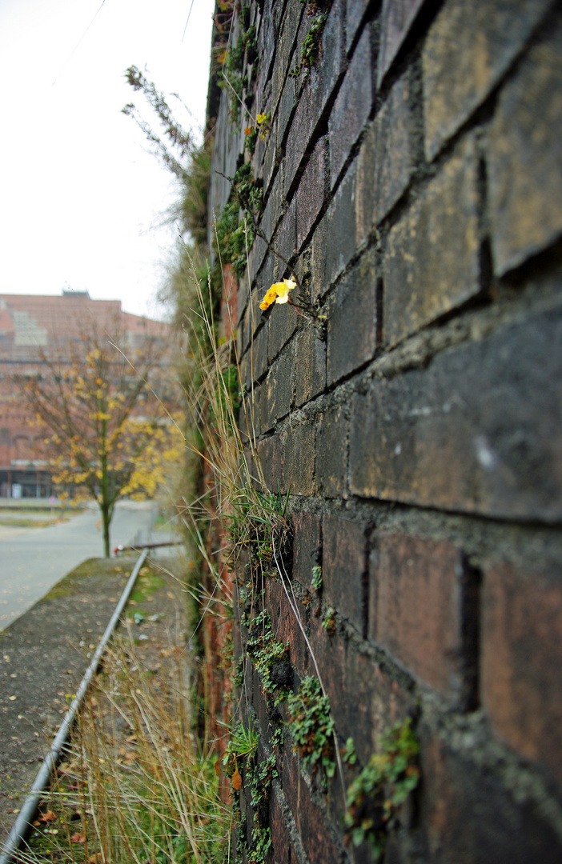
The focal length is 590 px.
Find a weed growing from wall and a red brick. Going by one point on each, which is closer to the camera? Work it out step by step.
Weed growing from wall: at (312, 726), depth ≈ 40.2 cm
Red brick: at (433, 250), depth ≈ 27.0 cm
Compare the depths: 27.0 < 40.2
Answer: red brick
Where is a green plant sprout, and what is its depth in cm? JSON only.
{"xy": [383, 789], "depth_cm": 29.1}
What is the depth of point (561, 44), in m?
0.201
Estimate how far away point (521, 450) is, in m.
0.214
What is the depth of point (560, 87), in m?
0.201
